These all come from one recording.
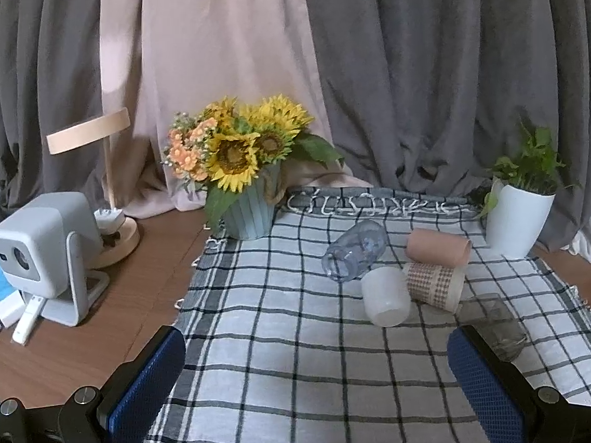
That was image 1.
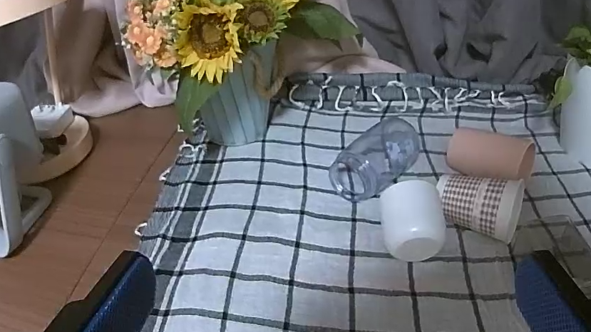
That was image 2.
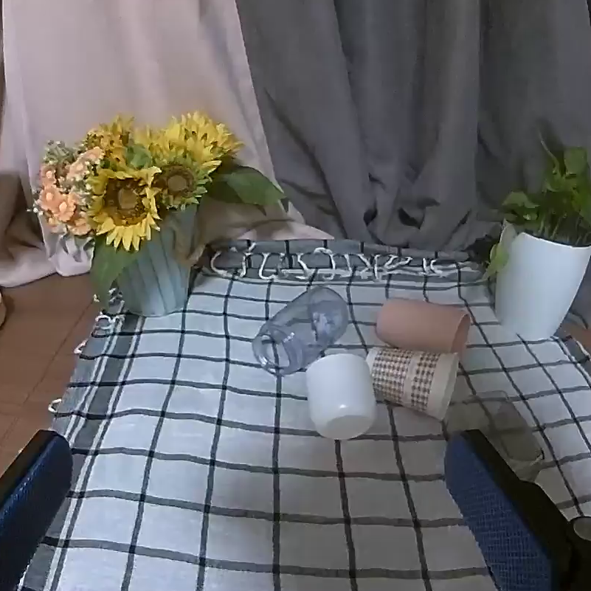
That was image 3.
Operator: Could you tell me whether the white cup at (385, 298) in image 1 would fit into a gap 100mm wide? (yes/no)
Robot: Yes.
